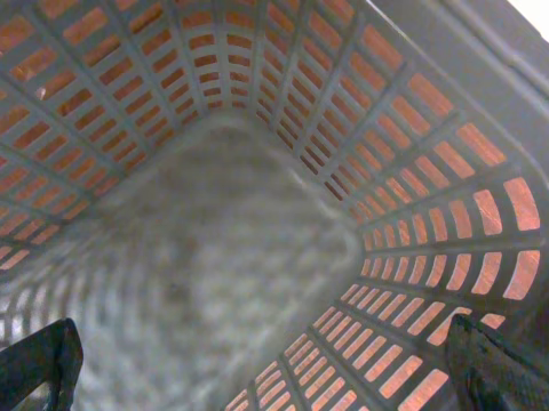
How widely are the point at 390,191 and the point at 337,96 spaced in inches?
3.30

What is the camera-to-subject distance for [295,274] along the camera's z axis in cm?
37.8

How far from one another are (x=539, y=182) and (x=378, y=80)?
9.5 cm

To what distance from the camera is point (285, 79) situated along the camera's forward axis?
0.296 metres

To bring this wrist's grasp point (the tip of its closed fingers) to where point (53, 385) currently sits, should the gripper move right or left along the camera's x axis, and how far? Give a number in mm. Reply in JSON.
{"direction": "left", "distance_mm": 47}

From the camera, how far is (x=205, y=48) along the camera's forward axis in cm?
30.7

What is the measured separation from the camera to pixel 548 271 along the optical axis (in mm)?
159

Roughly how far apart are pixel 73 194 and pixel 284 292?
0.220 m

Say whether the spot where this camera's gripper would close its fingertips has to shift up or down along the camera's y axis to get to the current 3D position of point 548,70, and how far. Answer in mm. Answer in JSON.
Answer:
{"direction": "up", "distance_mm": 85}

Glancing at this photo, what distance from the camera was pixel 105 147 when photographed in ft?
1.042

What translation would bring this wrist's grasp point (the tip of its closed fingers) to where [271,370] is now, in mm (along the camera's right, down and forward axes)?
(0, 118, 244)

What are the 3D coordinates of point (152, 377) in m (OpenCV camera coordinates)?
(-0.118, 0.166, 0.354)

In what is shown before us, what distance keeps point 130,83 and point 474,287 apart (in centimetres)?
27.0

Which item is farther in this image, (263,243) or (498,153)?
(263,243)

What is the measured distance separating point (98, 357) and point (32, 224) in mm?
142

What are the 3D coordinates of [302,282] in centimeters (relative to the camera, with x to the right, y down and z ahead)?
(2.8, 7.8, 37.7)

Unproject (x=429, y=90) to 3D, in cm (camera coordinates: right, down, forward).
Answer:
(7.6, -5.7, 18.4)

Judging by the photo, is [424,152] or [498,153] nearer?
[498,153]

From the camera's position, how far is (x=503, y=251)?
19.0cm

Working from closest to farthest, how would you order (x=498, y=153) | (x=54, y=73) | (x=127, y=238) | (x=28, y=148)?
1. (x=498, y=153)
2. (x=54, y=73)
3. (x=28, y=148)
4. (x=127, y=238)

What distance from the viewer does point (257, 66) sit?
31.8 centimetres

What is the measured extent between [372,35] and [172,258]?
10.98 inches

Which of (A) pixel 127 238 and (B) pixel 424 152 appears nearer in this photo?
(B) pixel 424 152

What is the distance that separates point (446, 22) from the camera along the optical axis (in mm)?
152

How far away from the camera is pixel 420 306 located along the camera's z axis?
0.236m

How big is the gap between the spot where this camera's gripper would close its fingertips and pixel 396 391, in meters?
0.127

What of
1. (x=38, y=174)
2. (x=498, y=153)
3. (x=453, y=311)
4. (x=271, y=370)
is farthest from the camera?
(x=271, y=370)
